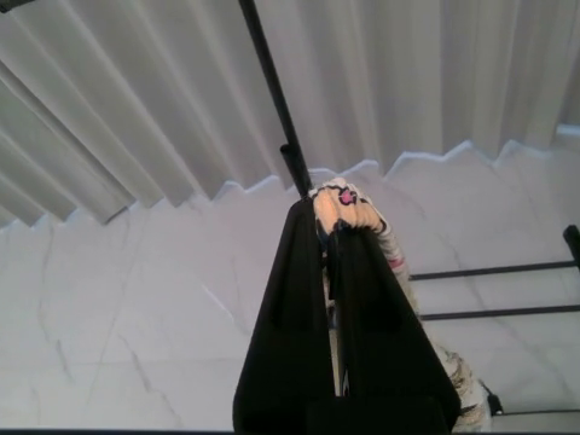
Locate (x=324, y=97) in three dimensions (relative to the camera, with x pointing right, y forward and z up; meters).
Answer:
(0.122, 1.380, 0.422)

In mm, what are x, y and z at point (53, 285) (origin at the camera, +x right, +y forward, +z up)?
(-1066, 1745, -310)

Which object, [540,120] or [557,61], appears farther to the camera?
[540,120]

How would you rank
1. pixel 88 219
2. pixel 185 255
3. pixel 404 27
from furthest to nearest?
1. pixel 88 219
2. pixel 185 255
3. pixel 404 27

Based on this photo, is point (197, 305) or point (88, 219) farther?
point (88, 219)

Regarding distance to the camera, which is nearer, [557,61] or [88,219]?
[557,61]

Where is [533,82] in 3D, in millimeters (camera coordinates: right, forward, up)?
(804, 1286, 445)

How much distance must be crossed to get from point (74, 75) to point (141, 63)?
239 mm

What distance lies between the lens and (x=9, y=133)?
1.509 meters

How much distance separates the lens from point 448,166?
154.5 centimetres

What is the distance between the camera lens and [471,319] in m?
1.189

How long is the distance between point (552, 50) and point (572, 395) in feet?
3.259

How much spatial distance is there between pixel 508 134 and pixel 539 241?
0.426m

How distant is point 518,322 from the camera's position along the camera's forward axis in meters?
1.147

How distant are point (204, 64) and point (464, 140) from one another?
1024 mm

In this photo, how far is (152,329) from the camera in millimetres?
1472

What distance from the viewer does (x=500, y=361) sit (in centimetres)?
110.2

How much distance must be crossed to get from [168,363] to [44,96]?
105.3cm

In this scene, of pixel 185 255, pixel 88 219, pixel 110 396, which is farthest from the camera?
pixel 88 219

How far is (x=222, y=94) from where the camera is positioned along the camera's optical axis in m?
1.404

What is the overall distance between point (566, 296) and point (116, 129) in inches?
64.16

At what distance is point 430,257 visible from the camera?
1.345 metres

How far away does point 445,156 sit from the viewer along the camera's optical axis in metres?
1.566
